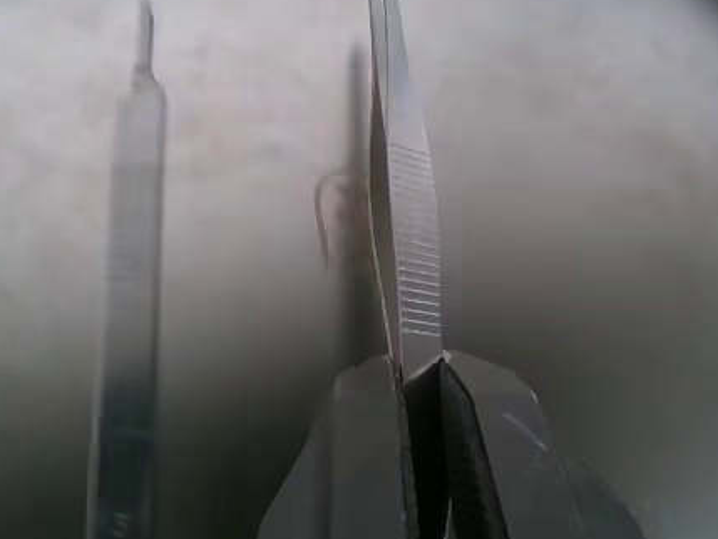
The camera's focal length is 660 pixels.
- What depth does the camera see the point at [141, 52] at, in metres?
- 0.156 metres
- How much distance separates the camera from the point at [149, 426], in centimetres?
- 11.4 centimetres
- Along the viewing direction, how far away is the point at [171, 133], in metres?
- 0.148 metres
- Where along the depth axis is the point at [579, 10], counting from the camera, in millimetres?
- 193 millimetres
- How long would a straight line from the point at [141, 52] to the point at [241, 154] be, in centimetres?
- 3.7 centimetres
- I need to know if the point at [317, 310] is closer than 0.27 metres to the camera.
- yes
